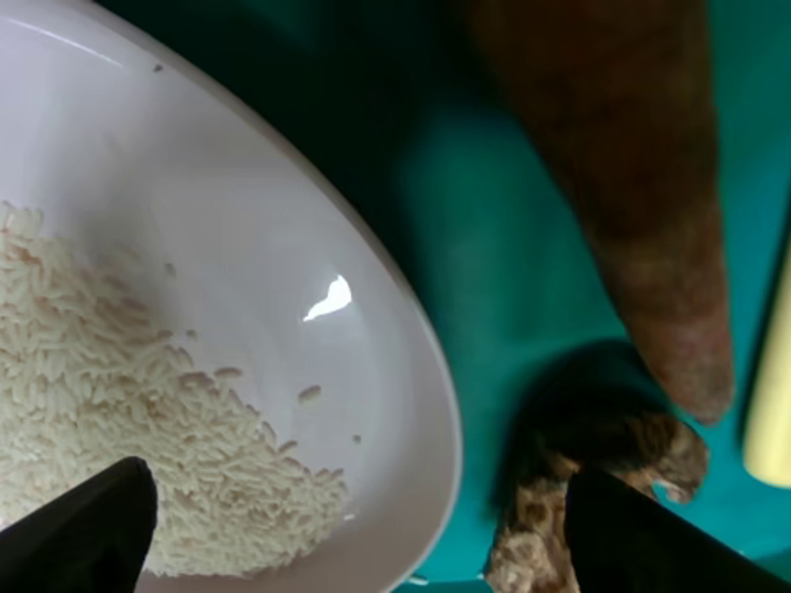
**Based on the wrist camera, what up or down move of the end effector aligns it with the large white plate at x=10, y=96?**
64 millimeters up

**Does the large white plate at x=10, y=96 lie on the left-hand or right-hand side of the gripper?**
Left

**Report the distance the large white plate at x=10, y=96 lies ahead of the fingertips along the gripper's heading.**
21 millimeters

